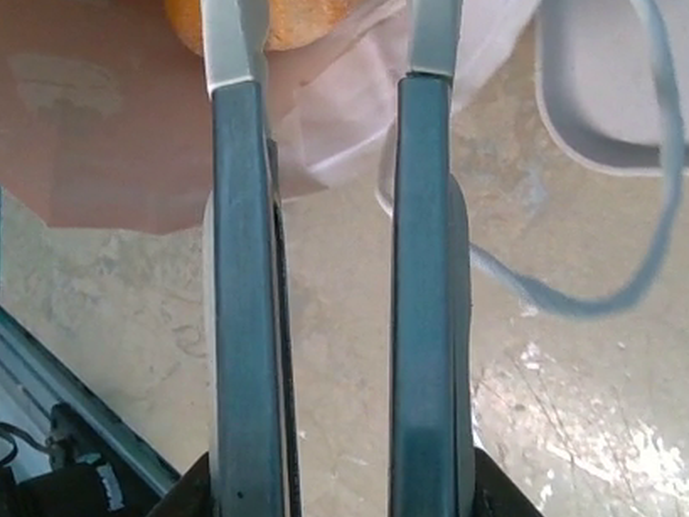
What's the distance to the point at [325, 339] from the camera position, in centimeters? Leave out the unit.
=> 34.5
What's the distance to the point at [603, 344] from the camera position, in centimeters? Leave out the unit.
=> 24.4
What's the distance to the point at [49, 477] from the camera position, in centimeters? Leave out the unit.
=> 48.5
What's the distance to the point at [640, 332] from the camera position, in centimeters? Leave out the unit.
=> 23.5
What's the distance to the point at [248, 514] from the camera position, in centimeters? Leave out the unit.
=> 7.6
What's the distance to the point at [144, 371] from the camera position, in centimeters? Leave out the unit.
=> 47.6
